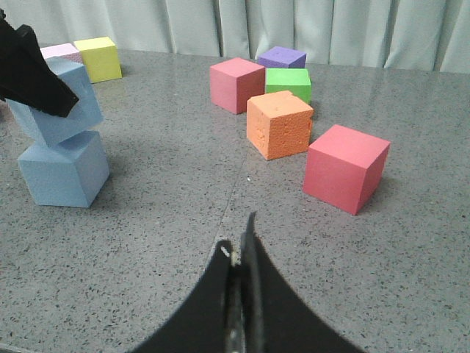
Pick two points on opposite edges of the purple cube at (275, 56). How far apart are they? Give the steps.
True size ≈ 7.7 cm
Edges: (259, 56), (306, 58)
Size in pixels = √((306 - 259)² + (58 - 56)²) = 47 px
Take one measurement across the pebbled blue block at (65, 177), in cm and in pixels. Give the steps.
True size ≈ 6.7 cm
Edges: (58, 144), (73, 206)
Size in pixels = √((73 - 58)² + (206 - 144)²) = 64 px
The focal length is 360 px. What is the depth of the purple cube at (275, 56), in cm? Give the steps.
Distance from the camera = focal length · true size / size in pixels = 360 · 7.7 / 47 = 59.0 cm
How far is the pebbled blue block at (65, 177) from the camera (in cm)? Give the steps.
Distance from the camera = focal length · true size / size in pixels = 360 · 6.7 / 64 = 37.7 cm
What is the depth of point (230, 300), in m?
0.09
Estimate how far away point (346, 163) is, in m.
0.35
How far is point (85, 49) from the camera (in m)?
0.62
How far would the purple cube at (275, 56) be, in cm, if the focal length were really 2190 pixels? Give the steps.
Distance from the camera = focal length · true size / size in pixels = 2190 · 7.7 / 47 = 358.8 cm
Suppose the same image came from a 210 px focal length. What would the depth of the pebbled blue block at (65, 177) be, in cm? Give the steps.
Distance from the camera = focal length · true size / size in pixels = 210 · 6.7 / 64 = 22.0 cm
